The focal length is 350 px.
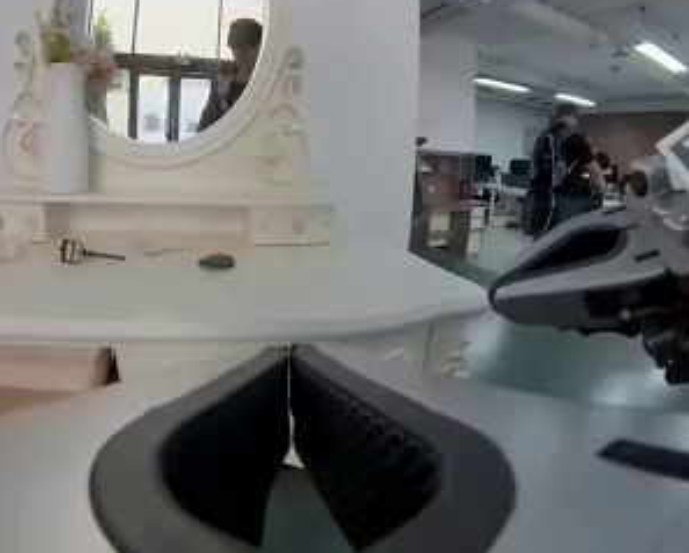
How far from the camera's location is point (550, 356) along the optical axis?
1.77 meters

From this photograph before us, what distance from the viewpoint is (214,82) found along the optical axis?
624mm

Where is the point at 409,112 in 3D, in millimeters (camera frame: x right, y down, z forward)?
(179, -413, 837)

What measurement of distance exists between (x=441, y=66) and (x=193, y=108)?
4061 millimetres

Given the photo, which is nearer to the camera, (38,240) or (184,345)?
(184,345)

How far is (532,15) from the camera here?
2732mm

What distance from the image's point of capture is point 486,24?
3.12 m

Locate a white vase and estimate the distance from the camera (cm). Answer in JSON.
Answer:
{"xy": [63, 131], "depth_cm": 45.2}

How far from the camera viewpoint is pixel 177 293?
41.5 cm

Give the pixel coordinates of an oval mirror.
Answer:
(165,52)

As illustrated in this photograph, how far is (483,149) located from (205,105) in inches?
188.35

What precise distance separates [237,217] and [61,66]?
0.45m

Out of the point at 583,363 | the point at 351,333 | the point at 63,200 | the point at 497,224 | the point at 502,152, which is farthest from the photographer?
the point at 497,224

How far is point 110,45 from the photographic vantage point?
507 mm

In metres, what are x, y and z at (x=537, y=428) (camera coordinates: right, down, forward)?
(0.042, 0.035, 0.075)

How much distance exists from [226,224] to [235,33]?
421mm

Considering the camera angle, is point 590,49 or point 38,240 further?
point 590,49

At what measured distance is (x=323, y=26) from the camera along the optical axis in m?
0.66

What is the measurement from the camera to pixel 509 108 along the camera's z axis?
4.58m
